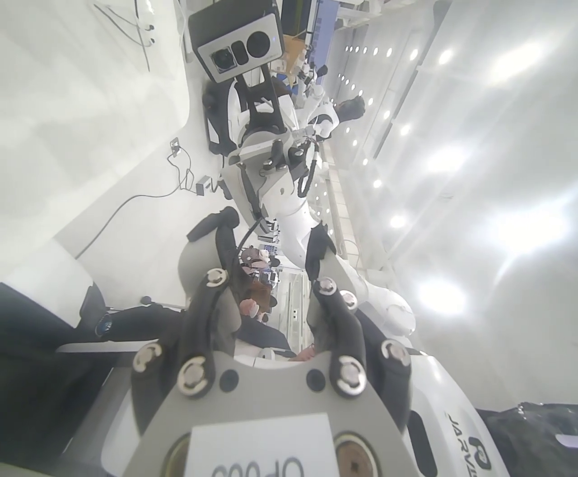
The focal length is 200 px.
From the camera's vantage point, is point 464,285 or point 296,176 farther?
point 464,285

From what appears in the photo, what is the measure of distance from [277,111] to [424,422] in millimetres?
483

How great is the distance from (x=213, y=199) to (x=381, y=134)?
18.159 feet

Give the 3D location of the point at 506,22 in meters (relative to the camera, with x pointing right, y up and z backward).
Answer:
(3.832, 3.600, -3.367)

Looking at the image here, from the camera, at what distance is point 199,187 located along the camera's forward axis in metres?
2.076

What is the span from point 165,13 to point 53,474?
899 mm

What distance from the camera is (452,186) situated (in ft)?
13.467

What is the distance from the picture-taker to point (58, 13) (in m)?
0.177

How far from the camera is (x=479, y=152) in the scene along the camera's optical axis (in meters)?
3.675

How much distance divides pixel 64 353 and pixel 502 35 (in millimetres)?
6401

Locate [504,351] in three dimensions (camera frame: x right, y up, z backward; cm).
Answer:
(374.0, -189.3, -332.5)

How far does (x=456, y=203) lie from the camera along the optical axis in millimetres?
4032

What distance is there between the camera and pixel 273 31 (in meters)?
0.146

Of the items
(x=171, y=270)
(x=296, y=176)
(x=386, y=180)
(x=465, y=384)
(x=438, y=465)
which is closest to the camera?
(x=296, y=176)

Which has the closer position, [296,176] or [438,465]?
[296,176]

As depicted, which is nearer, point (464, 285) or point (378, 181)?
point (464, 285)

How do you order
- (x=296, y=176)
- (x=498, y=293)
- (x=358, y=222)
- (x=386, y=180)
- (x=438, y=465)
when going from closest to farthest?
(x=296, y=176), (x=438, y=465), (x=498, y=293), (x=386, y=180), (x=358, y=222)

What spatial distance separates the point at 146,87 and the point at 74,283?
1.936 ft

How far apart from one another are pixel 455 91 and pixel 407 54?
197.5 centimetres

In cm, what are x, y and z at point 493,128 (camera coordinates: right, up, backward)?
(374.2, 189.3, -349.5)

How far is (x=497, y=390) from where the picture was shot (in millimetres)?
3363

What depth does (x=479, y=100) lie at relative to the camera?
368.6cm

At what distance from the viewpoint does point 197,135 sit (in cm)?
188.2
